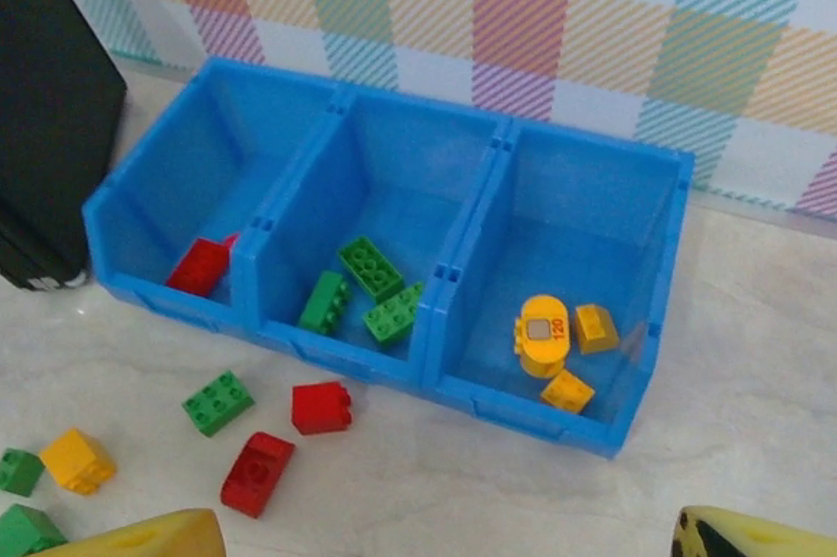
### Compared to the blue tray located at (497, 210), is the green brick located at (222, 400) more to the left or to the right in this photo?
left

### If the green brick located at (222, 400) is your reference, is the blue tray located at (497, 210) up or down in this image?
up

